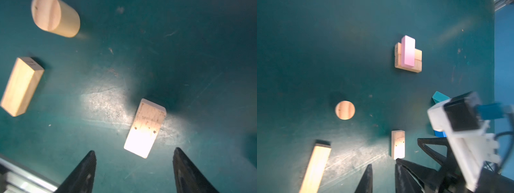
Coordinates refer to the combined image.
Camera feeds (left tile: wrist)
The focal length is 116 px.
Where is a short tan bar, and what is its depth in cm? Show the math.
Position in the image: (145, 127)
Endpoints: (132, 123), (158, 133)
Size in the image = √((158 - 132)² + (133 - 123)²) = 28 px
True size ≈ 3.0 cm
Depth = focal length × true size / size in the image = 116 × 3.0 / 28 = 12.4 cm
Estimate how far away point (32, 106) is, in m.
0.165
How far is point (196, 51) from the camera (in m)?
0.118
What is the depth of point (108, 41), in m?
0.130
